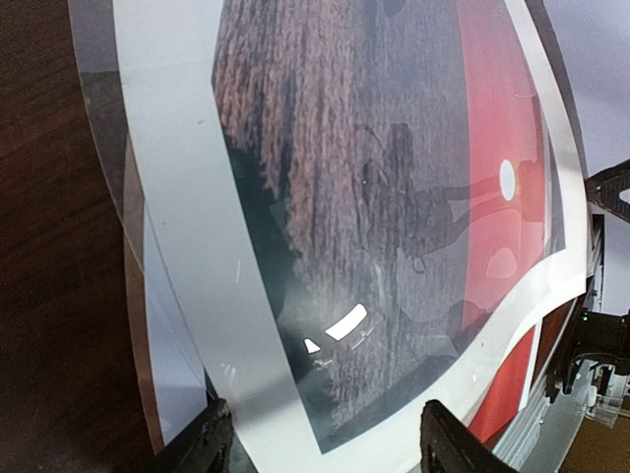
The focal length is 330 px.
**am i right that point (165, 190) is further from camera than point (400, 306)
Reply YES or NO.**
NO.

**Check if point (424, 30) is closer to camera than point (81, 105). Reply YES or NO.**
NO.

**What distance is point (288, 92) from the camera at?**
It's roughly 10.1 cm from the lens.

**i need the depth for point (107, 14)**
Maybe 6.6 cm.

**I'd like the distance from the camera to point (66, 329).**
Looks like 6.9 cm.

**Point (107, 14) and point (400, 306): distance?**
Roughly 15.1 cm in a straight line.

